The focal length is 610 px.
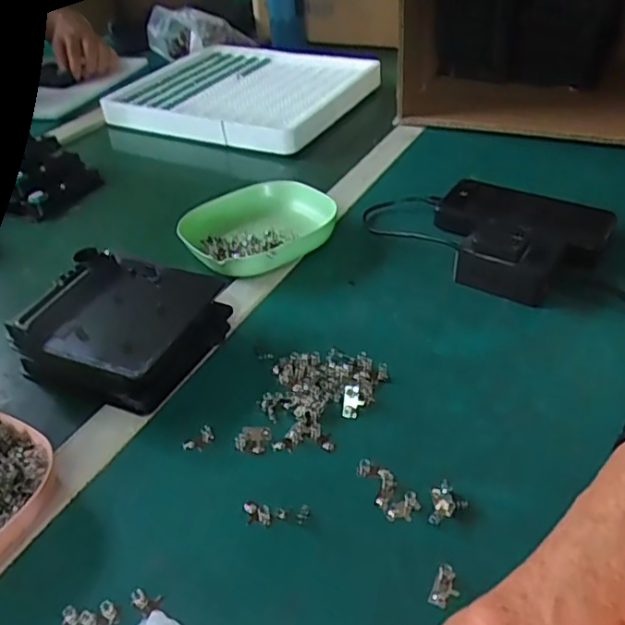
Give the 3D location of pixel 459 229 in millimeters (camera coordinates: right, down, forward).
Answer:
(141, -79, 588)

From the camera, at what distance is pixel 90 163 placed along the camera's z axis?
2.337 ft

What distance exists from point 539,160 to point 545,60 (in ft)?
0.644

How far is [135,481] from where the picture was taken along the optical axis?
0.392 meters

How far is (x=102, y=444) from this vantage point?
0.416 m

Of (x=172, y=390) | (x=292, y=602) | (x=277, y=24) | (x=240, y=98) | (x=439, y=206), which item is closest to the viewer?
(x=292, y=602)

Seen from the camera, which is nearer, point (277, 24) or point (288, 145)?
point (288, 145)

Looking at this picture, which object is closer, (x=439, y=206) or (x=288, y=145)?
(x=439, y=206)

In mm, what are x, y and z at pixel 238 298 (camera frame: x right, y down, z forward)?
(-64, -12, 534)

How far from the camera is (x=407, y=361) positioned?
46.0 cm

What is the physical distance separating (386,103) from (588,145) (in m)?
0.287

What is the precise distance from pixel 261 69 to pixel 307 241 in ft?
1.583

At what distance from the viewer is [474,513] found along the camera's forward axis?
0.359m

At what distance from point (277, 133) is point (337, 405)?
0.415 metres

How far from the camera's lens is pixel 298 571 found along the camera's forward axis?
340 mm

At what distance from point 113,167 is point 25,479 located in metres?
0.446

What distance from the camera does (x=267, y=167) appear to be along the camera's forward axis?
763mm

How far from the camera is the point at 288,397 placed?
43.1 cm

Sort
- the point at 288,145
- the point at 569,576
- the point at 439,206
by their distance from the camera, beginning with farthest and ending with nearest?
the point at 288,145 → the point at 439,206 → the point at 569,576

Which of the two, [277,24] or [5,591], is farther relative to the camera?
[277,24]

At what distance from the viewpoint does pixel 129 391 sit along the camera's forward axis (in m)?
0.417

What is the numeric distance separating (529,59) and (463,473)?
685 millimetres

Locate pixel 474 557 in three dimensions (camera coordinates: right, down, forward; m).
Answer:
(0.089, 0.134, 0.336)
